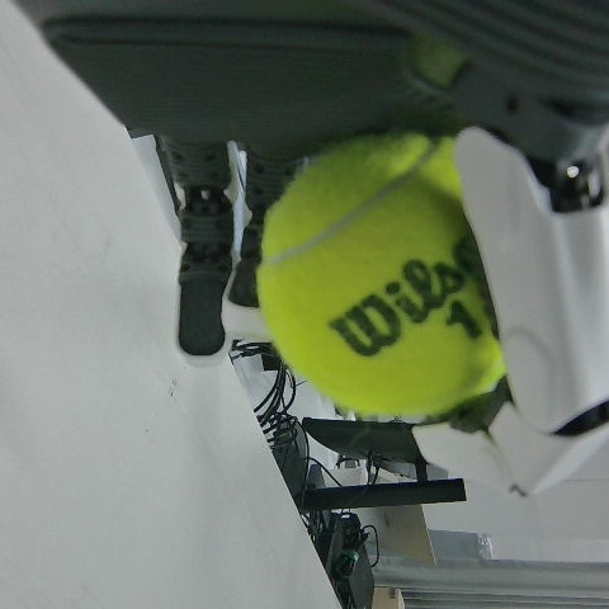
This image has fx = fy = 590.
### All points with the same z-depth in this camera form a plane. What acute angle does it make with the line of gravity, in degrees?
16

